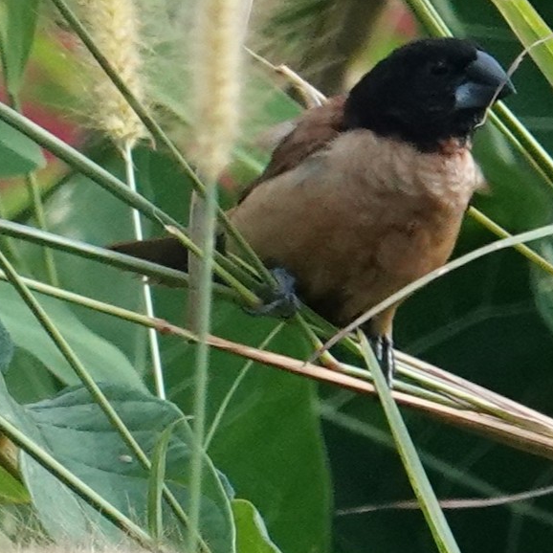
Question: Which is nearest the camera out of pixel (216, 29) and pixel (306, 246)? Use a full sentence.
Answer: Comparing pixel (216, 29) with pixel (306, 246), the nearer to the camera is pixel (216, 29).

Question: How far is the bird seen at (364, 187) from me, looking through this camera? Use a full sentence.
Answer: The range from the camera to the bird seen at (364, 187) is 46.0 cm.

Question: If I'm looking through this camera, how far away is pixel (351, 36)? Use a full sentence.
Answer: Relative to the camera, pixel (351, 36) sits at a depth of 55.0 cm.

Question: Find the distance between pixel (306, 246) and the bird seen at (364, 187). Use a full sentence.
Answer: From pixel (306, 246) to the bird seen at (364, 187) it is 1.7 cm.

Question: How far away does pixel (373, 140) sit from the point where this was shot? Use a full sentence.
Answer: The distance between the lens and pixel (373, 140) is 46.6 cm.

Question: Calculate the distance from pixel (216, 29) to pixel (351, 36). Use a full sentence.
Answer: In the real scene, pixel (216, 29) and pixel (351, 36) are separated by 27.3 cm, point to point.

